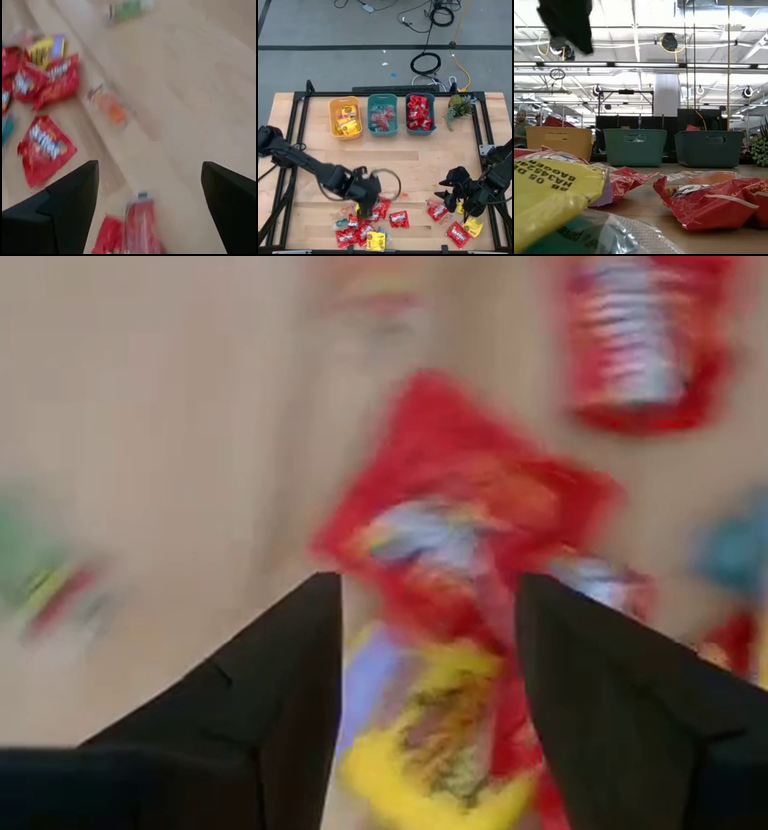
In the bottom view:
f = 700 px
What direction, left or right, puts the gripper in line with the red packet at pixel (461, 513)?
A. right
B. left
A
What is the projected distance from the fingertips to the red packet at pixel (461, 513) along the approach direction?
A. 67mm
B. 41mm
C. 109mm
C
